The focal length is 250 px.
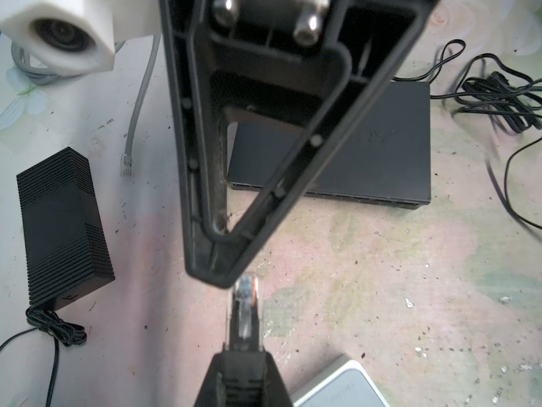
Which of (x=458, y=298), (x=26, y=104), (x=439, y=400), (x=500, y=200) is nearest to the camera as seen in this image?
(x=439, y=400)

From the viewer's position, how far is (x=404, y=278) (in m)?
0.213

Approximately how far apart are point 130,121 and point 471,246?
35.4 cm

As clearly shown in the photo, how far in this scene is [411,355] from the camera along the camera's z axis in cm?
19.5

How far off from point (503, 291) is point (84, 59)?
28.7 cm

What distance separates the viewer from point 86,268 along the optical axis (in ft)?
0.667

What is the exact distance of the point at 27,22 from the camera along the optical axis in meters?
0.073

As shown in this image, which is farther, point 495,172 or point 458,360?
point 495,172

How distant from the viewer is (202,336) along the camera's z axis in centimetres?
20.6

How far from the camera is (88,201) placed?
0.779 feet

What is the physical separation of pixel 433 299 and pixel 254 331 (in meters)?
0.182

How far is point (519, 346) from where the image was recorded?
19.4cm

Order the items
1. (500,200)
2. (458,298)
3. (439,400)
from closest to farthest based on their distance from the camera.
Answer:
(439,400), (458,298), (500,200)

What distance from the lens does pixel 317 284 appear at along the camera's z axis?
21.4 centimetres

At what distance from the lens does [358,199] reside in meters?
0.228

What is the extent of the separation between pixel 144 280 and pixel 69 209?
100 mm

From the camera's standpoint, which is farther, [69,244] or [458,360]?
[69,244]

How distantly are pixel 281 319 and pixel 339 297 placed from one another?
0.164ft

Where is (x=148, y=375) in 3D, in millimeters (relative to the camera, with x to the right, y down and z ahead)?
(-104, 137, 198)

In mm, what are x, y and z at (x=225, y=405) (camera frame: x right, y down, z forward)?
(-14, 56, 72)

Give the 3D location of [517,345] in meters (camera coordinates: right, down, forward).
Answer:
(0.169, 0.092, 0.194)

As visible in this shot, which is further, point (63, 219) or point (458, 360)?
point (63, 219)

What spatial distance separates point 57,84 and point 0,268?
233mm
